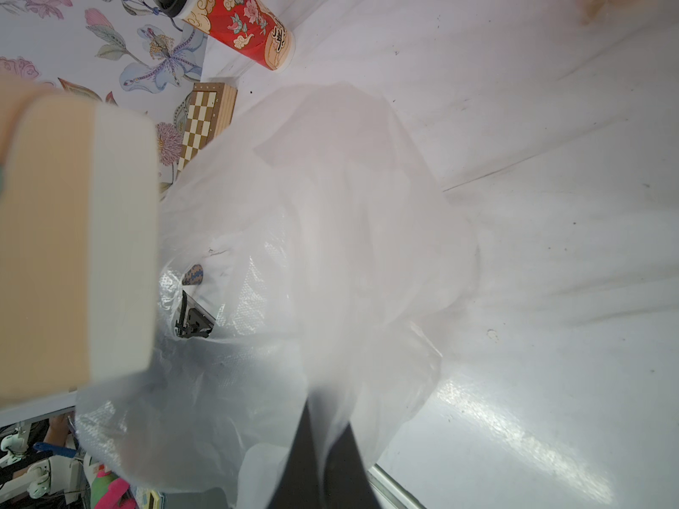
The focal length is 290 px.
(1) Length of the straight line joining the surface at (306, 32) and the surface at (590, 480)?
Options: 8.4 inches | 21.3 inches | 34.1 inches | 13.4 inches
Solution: 21.3 inches
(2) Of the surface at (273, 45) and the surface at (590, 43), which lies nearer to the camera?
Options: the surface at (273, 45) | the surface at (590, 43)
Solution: the surface at (590, 43)
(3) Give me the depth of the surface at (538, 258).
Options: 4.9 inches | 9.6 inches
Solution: 9.6 inches
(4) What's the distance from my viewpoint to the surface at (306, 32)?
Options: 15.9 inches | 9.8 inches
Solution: 15.9 inches
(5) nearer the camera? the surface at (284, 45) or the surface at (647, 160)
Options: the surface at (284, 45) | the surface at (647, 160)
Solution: the surface at (647, 160)
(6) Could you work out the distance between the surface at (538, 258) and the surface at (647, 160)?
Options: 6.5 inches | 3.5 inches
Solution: 3.5 inches
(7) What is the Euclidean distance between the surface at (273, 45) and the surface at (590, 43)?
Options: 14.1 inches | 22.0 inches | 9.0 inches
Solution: 14.1 inches
